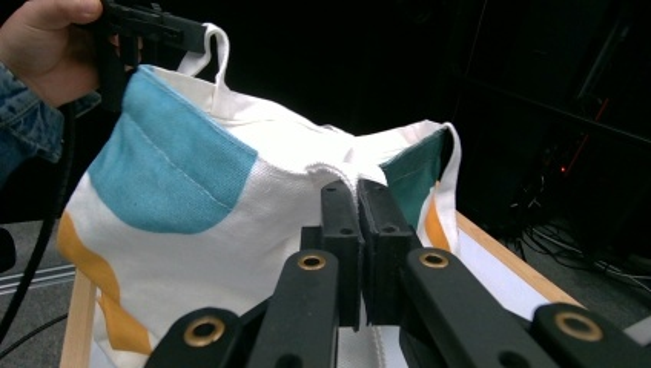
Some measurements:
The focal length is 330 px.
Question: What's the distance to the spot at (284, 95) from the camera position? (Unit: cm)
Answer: About 127.3 centimetres.

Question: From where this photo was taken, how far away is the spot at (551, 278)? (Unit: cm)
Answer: About 151.9 centimetres.

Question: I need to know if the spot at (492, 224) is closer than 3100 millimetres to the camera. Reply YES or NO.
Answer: YES.

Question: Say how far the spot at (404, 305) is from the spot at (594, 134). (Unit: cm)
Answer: About 121.5 centimetres.

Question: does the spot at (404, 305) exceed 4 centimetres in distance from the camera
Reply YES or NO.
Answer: YES.

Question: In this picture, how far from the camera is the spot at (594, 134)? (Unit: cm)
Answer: About 98.5 centimetres.

